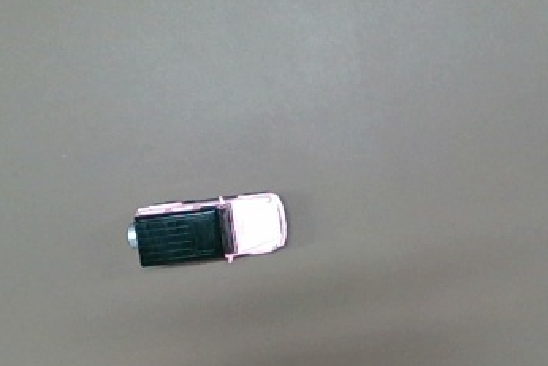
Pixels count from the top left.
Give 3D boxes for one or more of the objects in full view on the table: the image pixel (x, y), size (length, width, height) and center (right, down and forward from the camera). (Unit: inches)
pink toy car: [224, 228]; [4.9, 2.0, 1.8]; [-2.1, 1.5, 20.7] in

